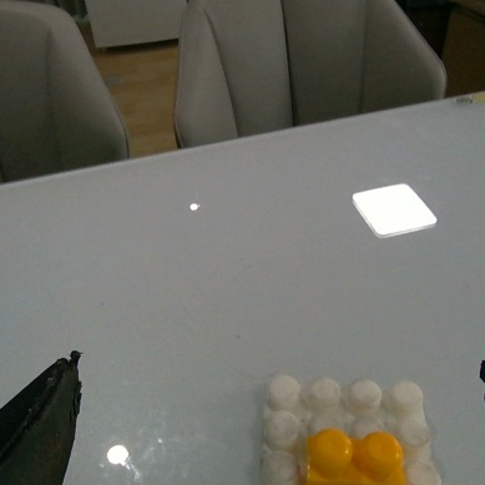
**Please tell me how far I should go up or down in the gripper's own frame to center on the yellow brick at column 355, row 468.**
down: 0.213 m

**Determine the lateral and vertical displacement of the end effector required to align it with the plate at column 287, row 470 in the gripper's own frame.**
right: 0.036 m, down: 0.239 m

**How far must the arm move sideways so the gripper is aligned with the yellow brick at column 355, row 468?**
right: 0.076 m

